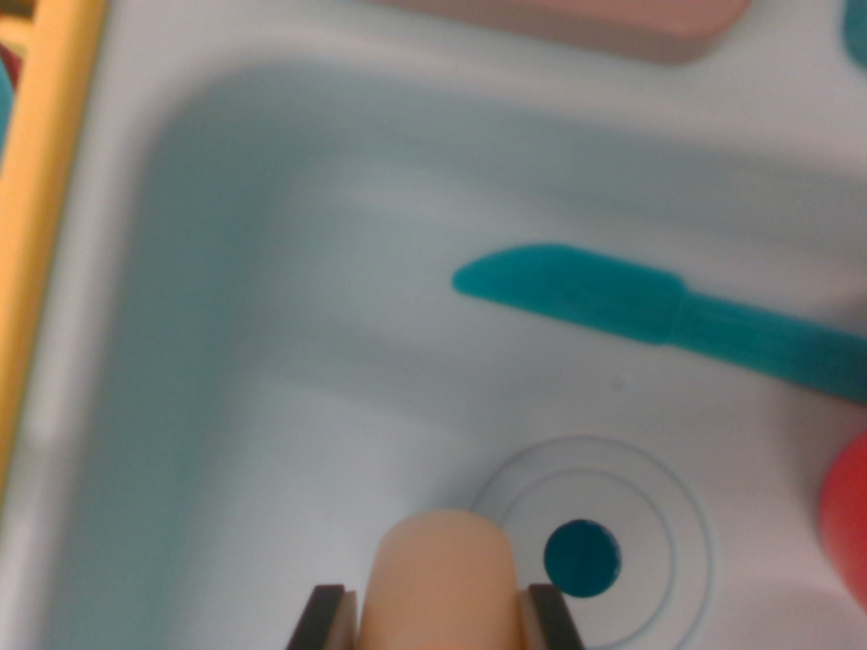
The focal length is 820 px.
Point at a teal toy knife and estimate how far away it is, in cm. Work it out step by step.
Pixel: (564, 283)
Endpoints: (658, 344), (677, 276)
Apparent span = √((677 - 658)² + (344 - 276)²) = 71 px
Real span ≈ 1.7 cm
Depth = focal length × real span / apparent span = 820 × 1.7 / 71 = 19.6 cm
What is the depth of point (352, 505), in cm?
19.9
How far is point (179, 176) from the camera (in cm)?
15.0
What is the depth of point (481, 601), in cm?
15.0
